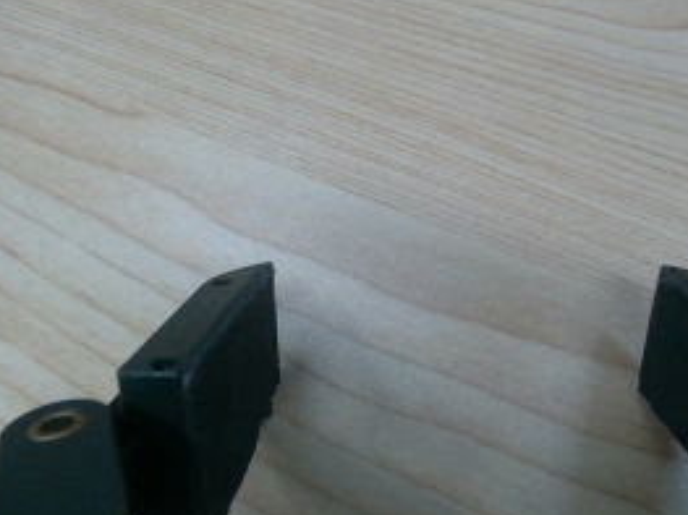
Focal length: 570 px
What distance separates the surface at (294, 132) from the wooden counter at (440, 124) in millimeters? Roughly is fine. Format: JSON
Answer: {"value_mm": 35}
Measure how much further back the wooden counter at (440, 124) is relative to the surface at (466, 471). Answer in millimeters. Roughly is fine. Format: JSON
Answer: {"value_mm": 41}
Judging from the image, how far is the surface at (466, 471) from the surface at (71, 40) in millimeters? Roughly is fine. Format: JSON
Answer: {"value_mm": 150}
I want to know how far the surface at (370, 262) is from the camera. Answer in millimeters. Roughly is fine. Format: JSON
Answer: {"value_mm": 118}
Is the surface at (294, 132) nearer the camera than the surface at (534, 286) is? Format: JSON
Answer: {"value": false}
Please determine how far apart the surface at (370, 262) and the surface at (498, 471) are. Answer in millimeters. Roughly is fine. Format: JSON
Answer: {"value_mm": 48}
